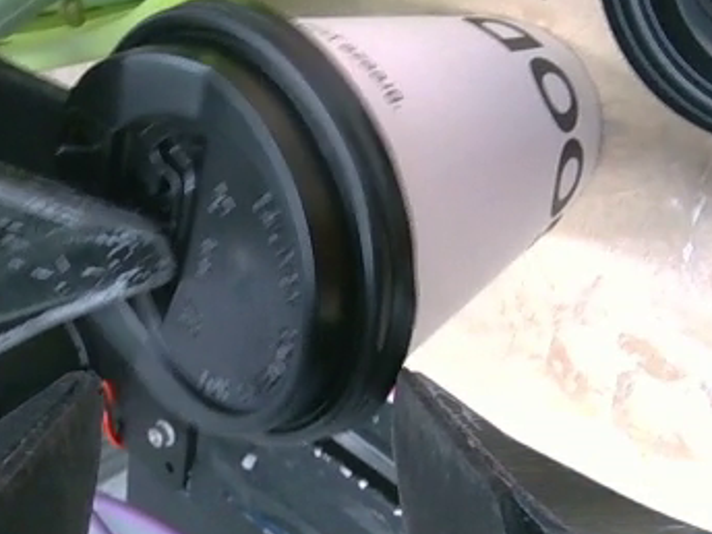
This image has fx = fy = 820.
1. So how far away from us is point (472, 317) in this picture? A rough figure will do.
269 millimetres
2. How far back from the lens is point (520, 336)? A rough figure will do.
259 millimetres
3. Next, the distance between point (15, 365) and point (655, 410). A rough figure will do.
280 millimetres
